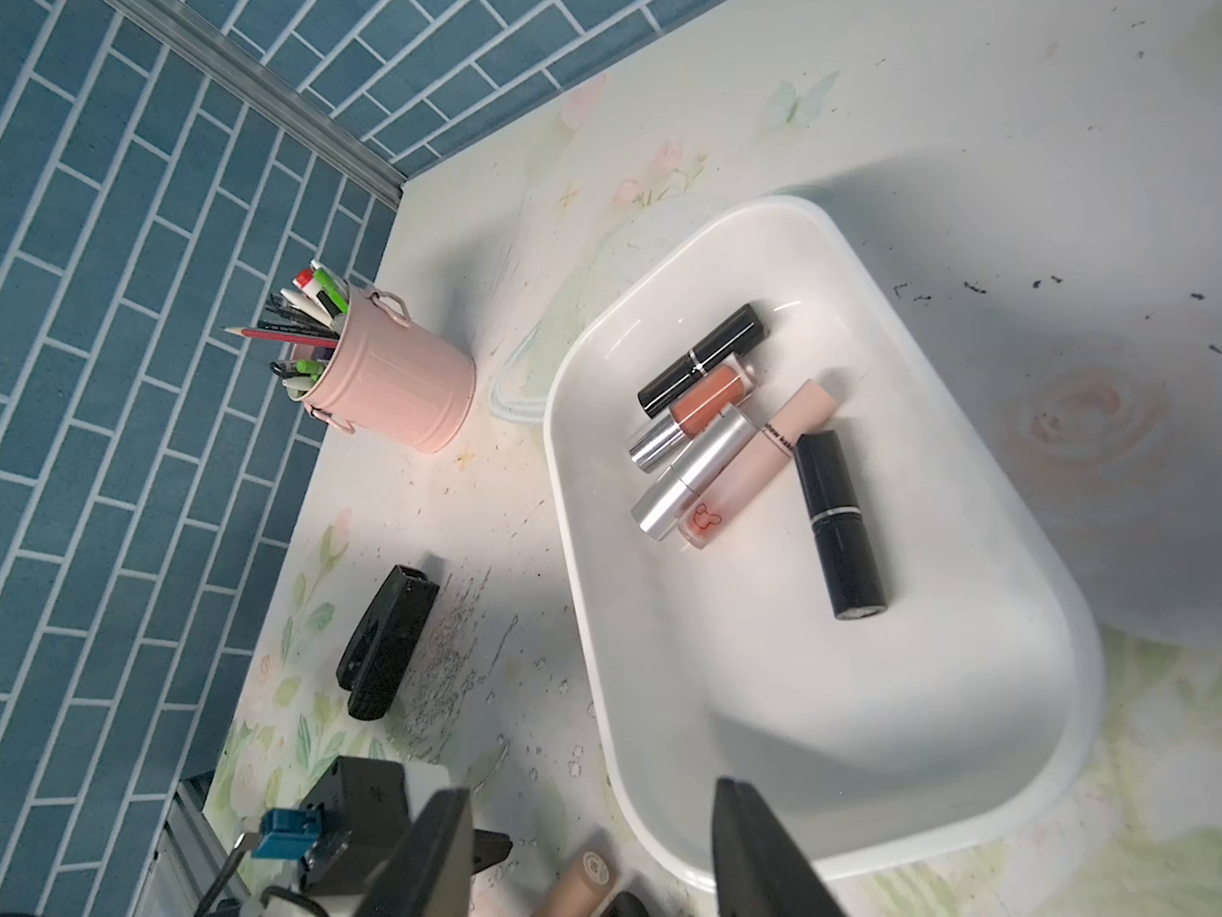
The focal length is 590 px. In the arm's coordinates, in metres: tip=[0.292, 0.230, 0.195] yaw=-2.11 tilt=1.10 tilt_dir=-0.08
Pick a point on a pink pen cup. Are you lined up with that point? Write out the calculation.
Pink pen cup: at (400, 390)
Where the gripper would land if lowered straight down: (908, 801)
Offset right in the image ≈ -0.289 m
Offset up in the image ≈ 0.261 m
Image right, in the arm's axes = (cos(yaw), sin(yaw)) = (cos(-2.11), sin(-2.11)) = (-0.513, -0.858)
Image up, in the arm's axes = (-sin(yaw), cos(yaw)) = (0.858, -0.513)
Move = offset right × image right + offset up × image up = -0.289 × (-0.513, -0.858) + 0.261 × (0.858, -0.513) = (0.372, 0.114) m
Target = tip + move = (0.292, 0.230) + (0.372, 0.114) = (0.664, 0.344) m
Distance to move = √(0.372² + 0.114²) = 0.389 m
Lined up (within 0.02 m)? 0.389 ≥ 0.02, so no
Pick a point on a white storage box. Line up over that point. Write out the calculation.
White storage box: at (866, 702)
Where the gripper would land if lowered straight down: (908, 801)
Offset right in the image ≈ -0.008 m
Offset up in the image ≈ 0.033 m
Image right, in the arm's axes = (cos(yaw), sin(yaw)) = (cos(-2.11), sin(-2.11)) = (-0.513, -0.858)
Image up, in the arm's axes = (-sin(yaw), cos(yaw)) = (0.858, -0.513)
Move = offset right × image right + offset up × image up = -0.008 × (-0.513, -0.858) + 0.033 × (0.858, -0.513) = (0.032, -0.010) m
Target = tip + move = (0.292, 0.230) + (0.032, -0.010) = (0.324, 0.220) m
Distance to move = √(0.032² + (-0.010)²) = 0.034 m
Lined up to begin with (within 0.02 m)? 0.034 ≥ 0.02, so no
